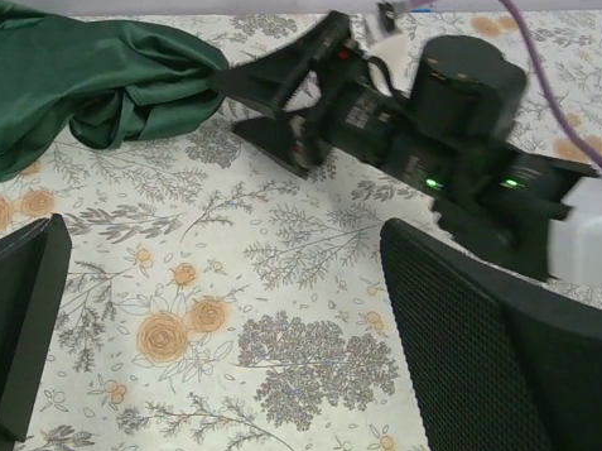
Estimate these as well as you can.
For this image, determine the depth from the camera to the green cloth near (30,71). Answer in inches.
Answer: 19.1
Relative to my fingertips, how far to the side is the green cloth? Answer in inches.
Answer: left by 6.9
